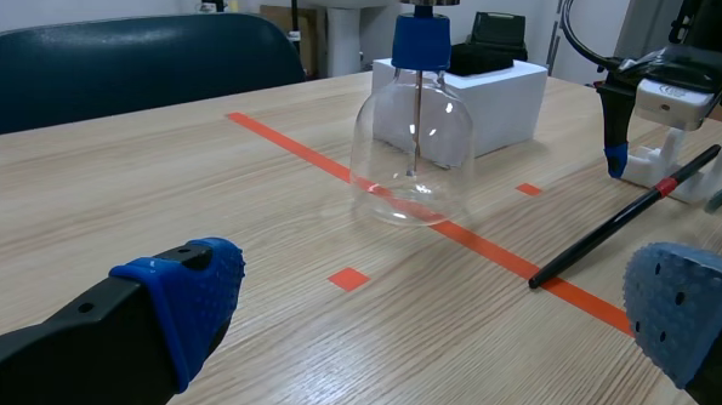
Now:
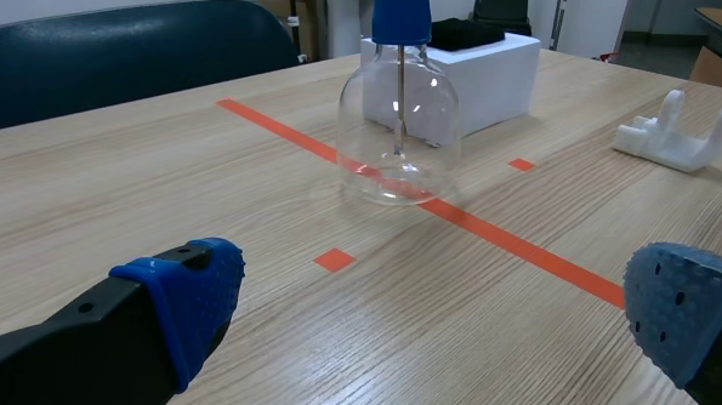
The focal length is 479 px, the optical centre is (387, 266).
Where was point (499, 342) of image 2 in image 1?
[514, 367]
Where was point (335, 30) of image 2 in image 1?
[335, 47]
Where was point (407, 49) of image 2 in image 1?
[425, 74]
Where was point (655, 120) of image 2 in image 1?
[659, 151]
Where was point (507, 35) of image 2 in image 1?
[515, 62]
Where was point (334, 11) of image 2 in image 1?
[335, 28]
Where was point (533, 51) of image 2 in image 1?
[541, 79]
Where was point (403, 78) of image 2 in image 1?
[420, 102]
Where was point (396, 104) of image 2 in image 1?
[412, 127]
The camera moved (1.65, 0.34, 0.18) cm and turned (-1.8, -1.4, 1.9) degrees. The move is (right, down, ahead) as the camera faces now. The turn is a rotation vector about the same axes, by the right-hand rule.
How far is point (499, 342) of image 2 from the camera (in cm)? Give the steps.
In image 1: (514, 367)
Lens distortion: small
With the camera's turn undone = (514, 367) rotated by (1.8, 1.4, -1.9) degrees = (529, 348)
Disparity in x = 529 - 499 = 30 px
Pixels from centre = 529 - 387 = 142 px
Depth = (focal length * move right - pixels from centre * move ahead) / disparity = (479 * 1.65 - 142 * 0.18) / 30 = (790.35 - 25.56) / 30 = 764.79 / 30 = 25.5 cm
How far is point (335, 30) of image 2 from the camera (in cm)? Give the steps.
In image 1: (335, 47)
Lens distortion: small
With the camera's turn undone = (335, 47) rotated by (1.8, 1.4, -1.9) degrees = (339, 31)
Disparity in x = 339 - 335 = 4 px, too small to triangulate
Depth by eye ≈ 221.5 cm
